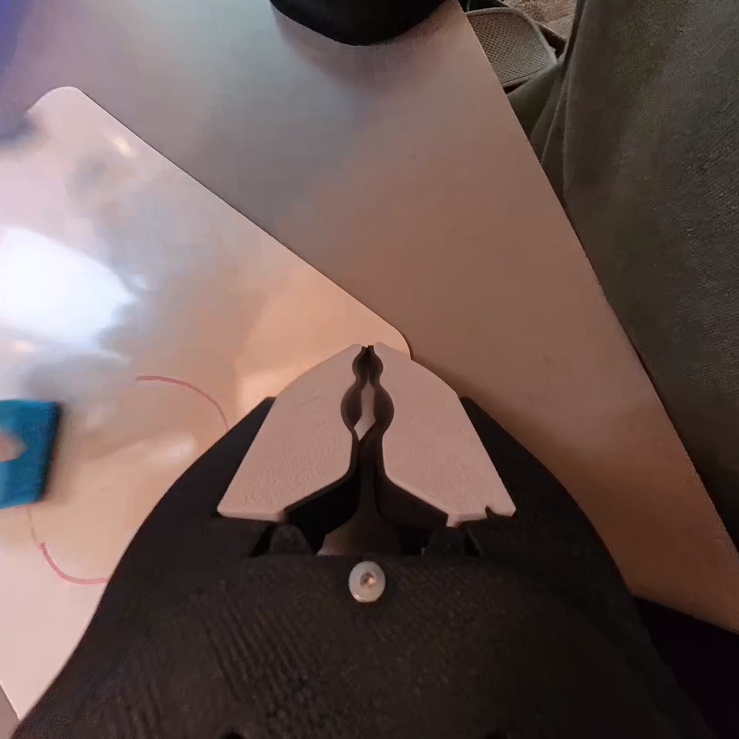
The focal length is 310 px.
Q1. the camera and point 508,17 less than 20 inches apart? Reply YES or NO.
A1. YES.

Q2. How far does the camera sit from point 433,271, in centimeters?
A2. That's 15.7 centimeters.

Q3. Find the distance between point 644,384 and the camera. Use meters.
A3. 0.133 meters from the camera.

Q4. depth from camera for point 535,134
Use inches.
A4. Estimated at 6.9 inches.

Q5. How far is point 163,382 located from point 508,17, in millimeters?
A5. Estimated: 412 millimeters.

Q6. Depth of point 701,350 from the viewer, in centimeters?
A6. I'd estimate 11.4 centimeters.

